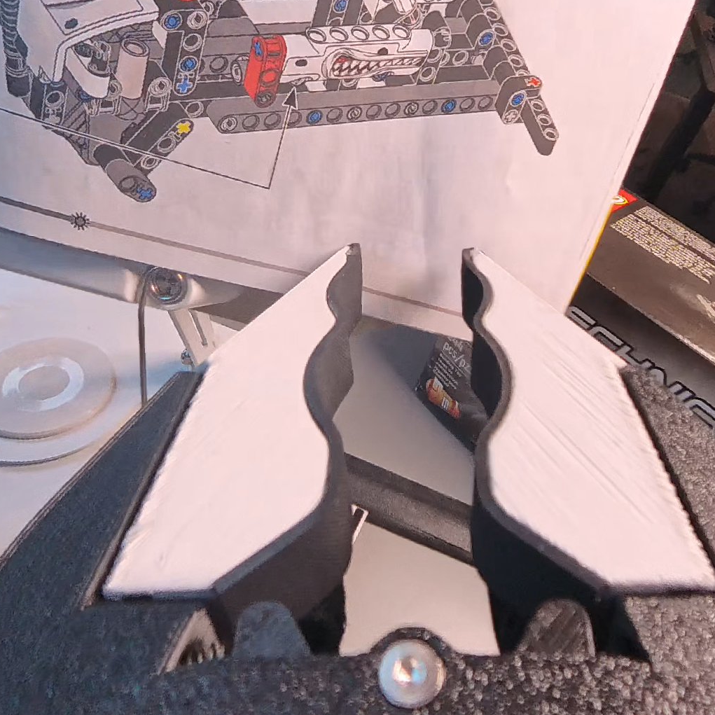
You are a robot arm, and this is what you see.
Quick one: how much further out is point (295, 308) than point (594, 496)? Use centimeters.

4.0 centimetres farther.

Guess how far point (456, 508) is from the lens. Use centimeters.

Its depth is about 30.8 centimetres.

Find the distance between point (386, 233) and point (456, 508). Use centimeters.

The distance is about 20.5 centimetres.

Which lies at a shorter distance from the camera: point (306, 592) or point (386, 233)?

Point (306, 592) is nearer the lens.

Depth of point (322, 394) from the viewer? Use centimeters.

It's 9.5 centimetres away.

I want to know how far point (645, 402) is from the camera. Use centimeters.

I'd say 8.4 centimetres.

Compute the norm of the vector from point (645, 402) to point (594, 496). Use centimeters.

The distance is about 2.2 centimetres.

